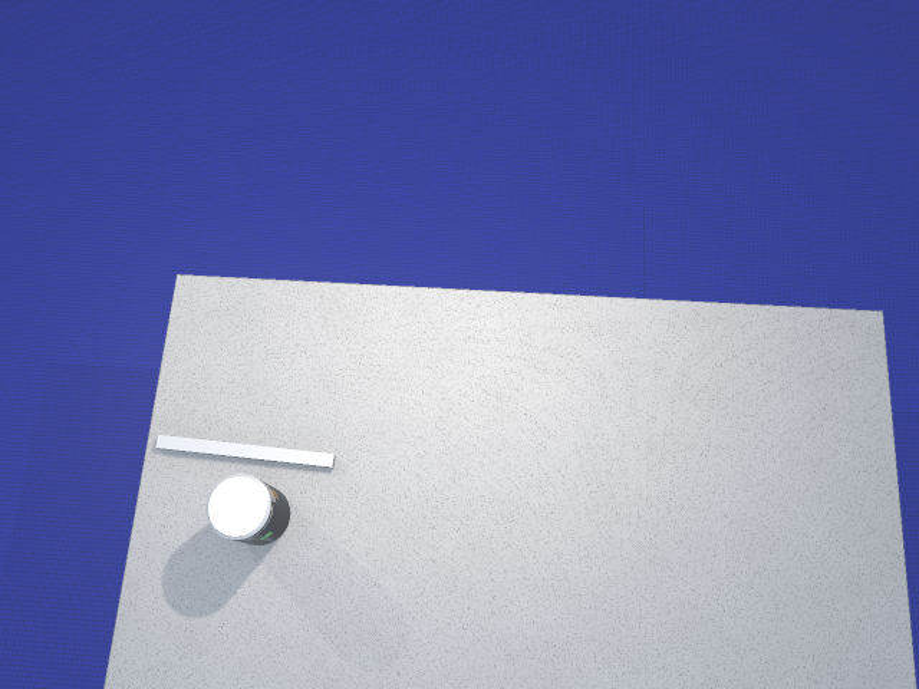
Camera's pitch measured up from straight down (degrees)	17
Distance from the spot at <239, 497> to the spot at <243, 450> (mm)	123
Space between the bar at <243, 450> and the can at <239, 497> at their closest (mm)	31
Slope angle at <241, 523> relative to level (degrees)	0
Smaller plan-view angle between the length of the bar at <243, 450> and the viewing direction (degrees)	79
